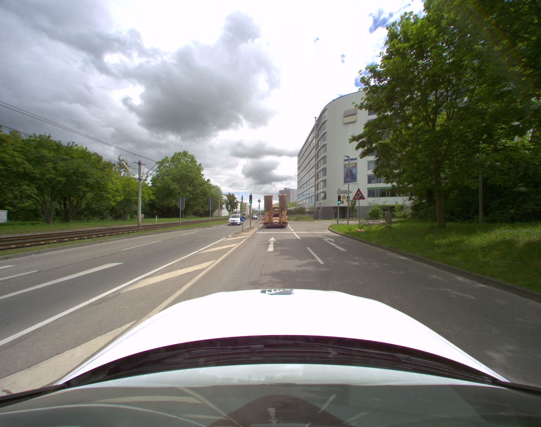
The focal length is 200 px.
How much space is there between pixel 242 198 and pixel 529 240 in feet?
230

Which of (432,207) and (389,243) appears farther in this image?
(432,207)

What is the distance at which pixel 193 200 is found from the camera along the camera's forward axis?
5251 centimetres

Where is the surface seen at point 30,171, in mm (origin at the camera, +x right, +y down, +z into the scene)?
(-20298, -3360, 16863)

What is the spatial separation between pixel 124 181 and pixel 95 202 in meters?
4.87

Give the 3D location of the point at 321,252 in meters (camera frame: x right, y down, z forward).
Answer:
(1.86, 1.56, 8.02)

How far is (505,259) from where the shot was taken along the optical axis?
16.4 ft

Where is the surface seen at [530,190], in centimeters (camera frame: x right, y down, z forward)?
(1566, -131, 1238)

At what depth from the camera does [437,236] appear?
8446mm

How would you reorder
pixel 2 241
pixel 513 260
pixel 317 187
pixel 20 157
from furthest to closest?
pixel 317 187
pixel 20 157
pixel 2 241
pixel 513 260

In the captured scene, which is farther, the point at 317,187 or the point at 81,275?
the point at 317,187

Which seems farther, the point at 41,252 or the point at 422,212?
the point at 422,212

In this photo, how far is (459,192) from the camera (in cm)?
1763

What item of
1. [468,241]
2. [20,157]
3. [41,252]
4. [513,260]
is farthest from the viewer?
[20,157]

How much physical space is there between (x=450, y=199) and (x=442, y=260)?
663 inches

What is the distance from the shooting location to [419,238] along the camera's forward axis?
857 cm

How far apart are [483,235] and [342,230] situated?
8344mm

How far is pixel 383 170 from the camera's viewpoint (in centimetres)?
1093

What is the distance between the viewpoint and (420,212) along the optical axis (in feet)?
68.9

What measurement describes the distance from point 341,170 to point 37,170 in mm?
51396

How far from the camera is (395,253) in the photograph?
756 centimetres

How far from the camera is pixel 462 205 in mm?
17150

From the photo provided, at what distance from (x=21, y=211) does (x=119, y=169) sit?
14.9 metres
